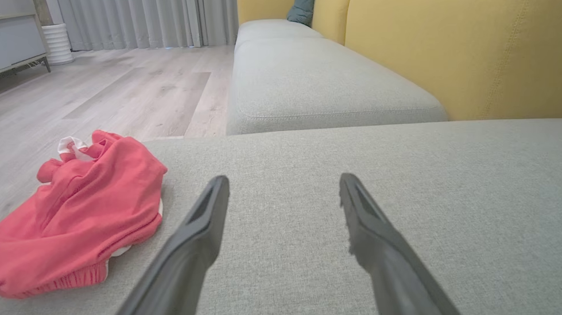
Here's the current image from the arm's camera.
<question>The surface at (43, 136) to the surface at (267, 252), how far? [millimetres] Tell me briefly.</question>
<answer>Straight line: 1595 mm.</answer>
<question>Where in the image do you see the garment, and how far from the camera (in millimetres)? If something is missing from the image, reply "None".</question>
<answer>(81, 209), 239 mm</answer>
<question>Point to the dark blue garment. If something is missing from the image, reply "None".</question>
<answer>None</answer>
